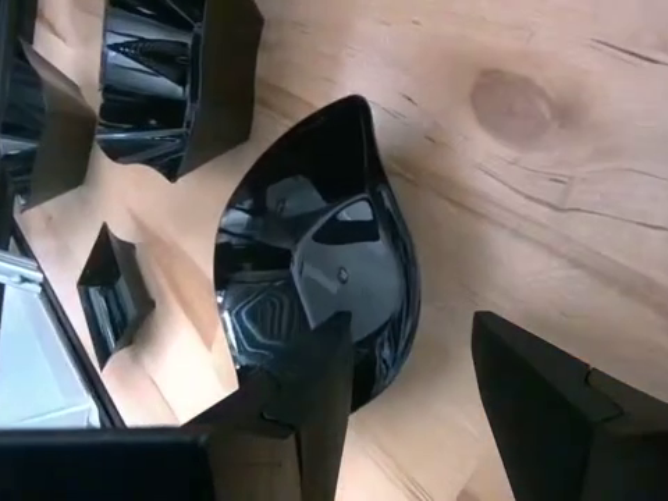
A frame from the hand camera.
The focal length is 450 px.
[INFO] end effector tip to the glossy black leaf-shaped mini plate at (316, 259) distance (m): 0.035
